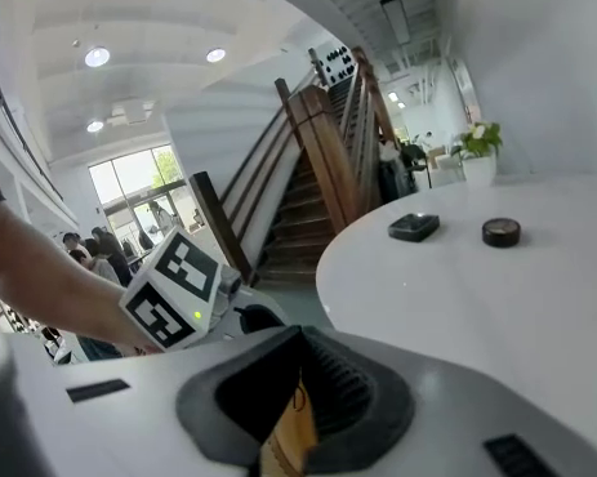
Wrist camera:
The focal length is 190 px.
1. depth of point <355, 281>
About 0.25m.
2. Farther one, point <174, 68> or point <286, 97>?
Point <174, 68>, I'd say.
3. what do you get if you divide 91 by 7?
91 divided by 7 is 13.
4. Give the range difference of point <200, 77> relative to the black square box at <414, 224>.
Roughly 4.40m farther from the camera.
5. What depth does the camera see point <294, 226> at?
Looks like 2.17m.
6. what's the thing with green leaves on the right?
a potted plant
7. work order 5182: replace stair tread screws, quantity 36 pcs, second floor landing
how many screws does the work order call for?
it calls for 36 pcs.
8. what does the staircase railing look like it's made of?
it looks like it's made of brown wood.
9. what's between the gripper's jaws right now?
there's a tan or orange-brown object partly visible between the black jaws.
